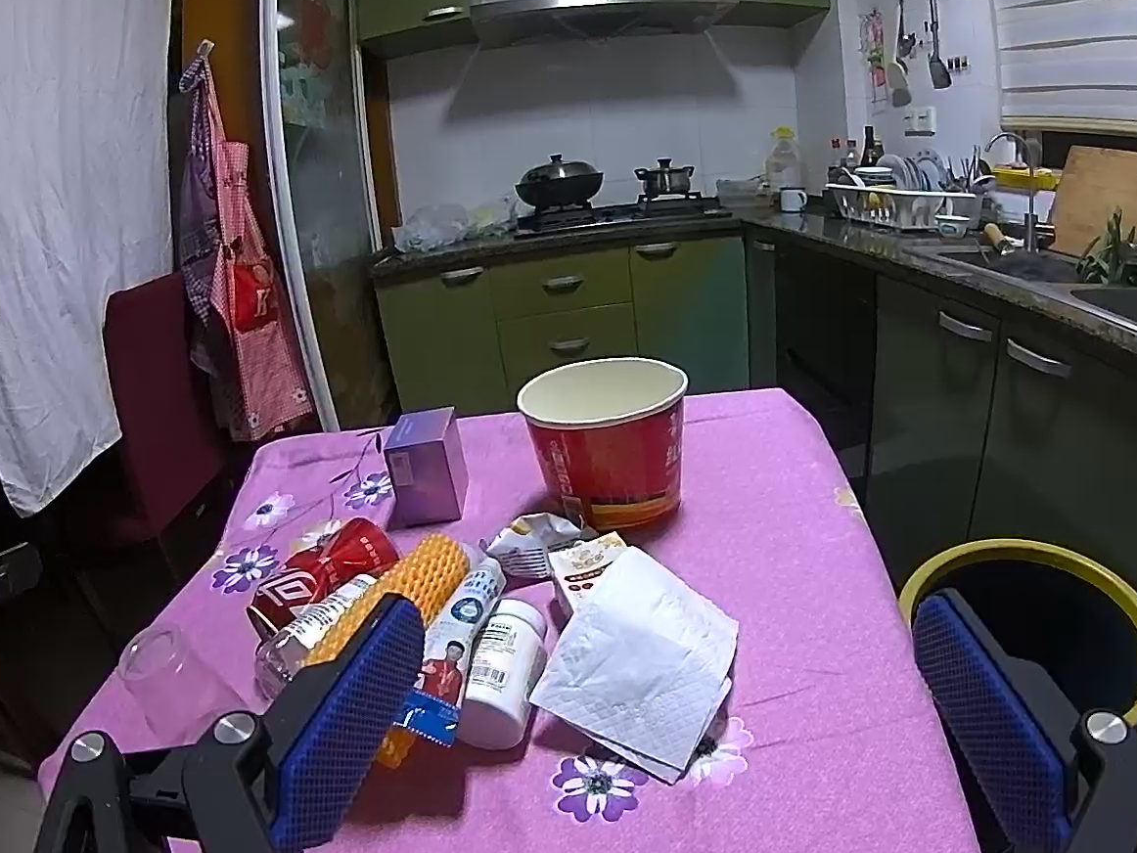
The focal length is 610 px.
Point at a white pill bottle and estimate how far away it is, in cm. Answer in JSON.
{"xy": [501, 671], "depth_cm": 28.4}
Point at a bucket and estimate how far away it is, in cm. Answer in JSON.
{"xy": [604, 441], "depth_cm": 41.9}
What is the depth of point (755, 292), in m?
1.956
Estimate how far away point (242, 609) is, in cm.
38.8
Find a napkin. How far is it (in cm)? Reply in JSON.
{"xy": [643, 656], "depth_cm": 29.7}
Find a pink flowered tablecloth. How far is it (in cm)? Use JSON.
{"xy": [765, 847], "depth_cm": 22.3}
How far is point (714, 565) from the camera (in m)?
0.419
